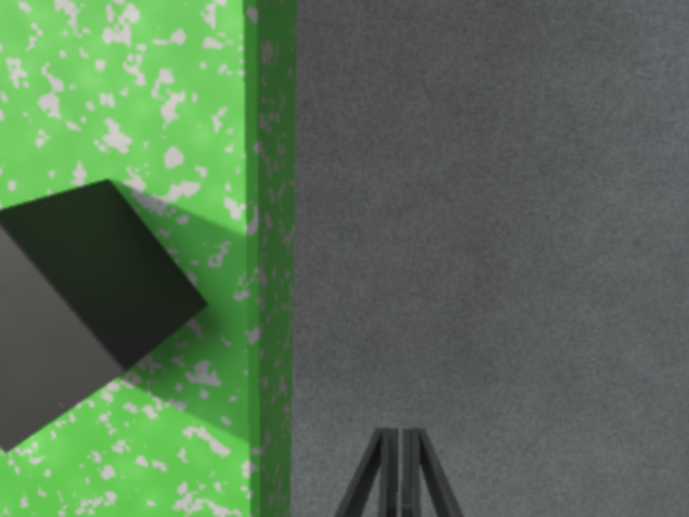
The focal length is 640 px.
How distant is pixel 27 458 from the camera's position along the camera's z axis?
0.177m

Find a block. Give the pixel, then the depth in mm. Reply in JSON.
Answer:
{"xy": [43, 308], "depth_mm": 118}

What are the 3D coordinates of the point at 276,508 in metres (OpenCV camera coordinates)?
(-0.019, 0.072, 0.181)

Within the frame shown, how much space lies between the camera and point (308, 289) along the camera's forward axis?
43.15 inches

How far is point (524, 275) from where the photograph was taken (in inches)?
39.33

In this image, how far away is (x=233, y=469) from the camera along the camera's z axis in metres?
0.162

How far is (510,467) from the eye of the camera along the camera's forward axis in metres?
1.102

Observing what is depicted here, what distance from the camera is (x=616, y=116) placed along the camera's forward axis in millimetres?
901

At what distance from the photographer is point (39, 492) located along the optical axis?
0.180 meters

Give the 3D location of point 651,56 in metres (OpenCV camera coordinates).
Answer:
(0.431, -0.281, 0.869)

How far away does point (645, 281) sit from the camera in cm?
95.5
